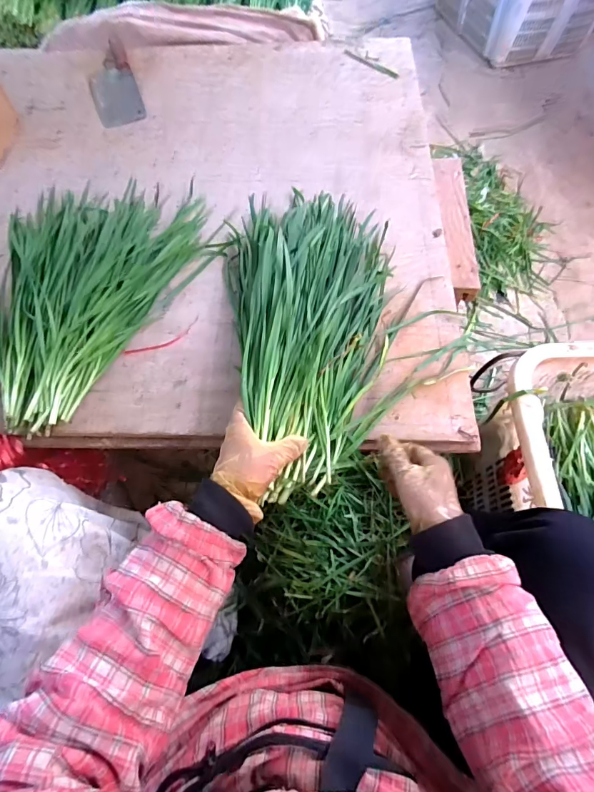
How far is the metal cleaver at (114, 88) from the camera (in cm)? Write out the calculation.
Edge pixels: (109, 38), (136, 121)
True size ≈ 17.4 cm
Size in pixels = √((136 - 109)² + (121 - 38)²) = 87 px
Focal length ≈ 400 px
Distance from the camera = focal length × true size / size in pixels = 400 × 17.4 / 87 = 80.0 cm
